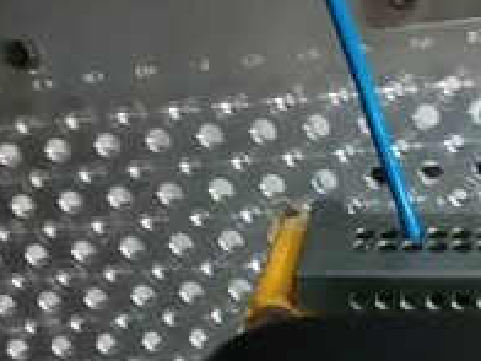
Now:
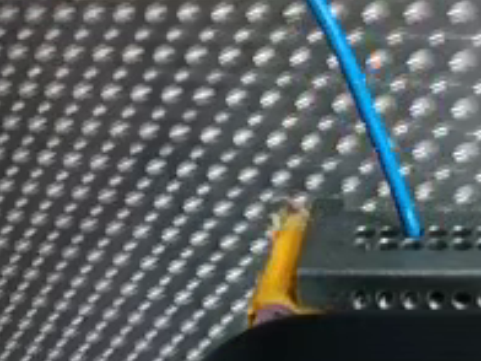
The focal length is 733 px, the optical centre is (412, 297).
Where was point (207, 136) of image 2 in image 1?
out of view
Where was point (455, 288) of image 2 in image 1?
moved
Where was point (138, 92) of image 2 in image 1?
out of view
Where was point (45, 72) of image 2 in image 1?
out of view
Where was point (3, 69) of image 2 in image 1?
out of view
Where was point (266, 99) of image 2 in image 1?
out of view
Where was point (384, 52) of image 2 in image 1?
out of view
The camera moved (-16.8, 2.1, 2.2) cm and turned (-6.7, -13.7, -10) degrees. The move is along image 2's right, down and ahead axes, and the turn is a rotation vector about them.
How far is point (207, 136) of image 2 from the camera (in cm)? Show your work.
Match in image 1: out of view, so can't triangulate
Depth by eye ≈ 38.9 cm
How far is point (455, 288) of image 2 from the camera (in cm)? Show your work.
Match in image 1: it moved, so can't triangulate
Depth by eye ≈ 12.2 cm
